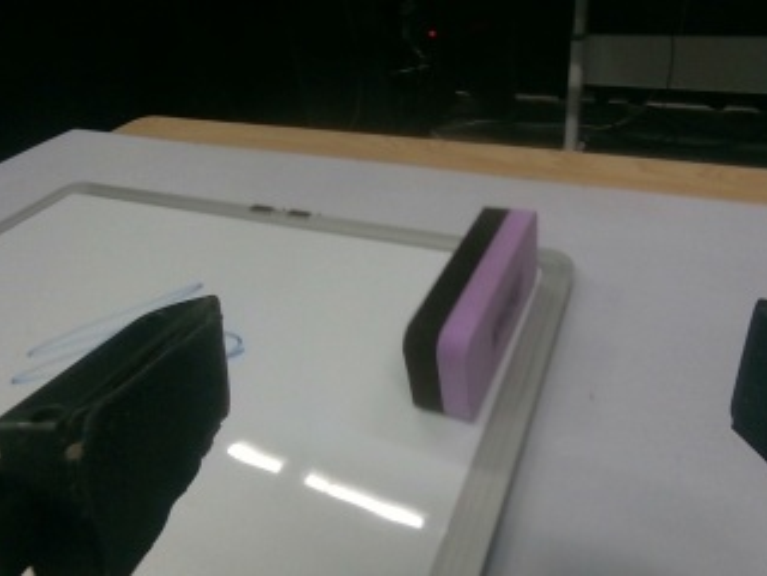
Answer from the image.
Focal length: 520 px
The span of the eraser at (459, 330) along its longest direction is 108 millimeters.
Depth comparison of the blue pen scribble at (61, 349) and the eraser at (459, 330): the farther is the blue pen scribble.
